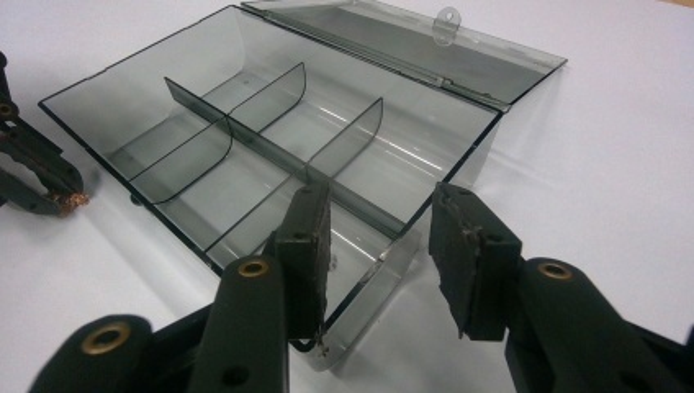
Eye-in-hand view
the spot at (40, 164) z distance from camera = 6.8 inches.
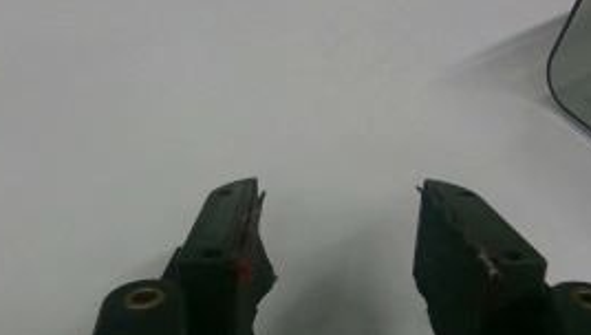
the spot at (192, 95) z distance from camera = 6.6 inches.
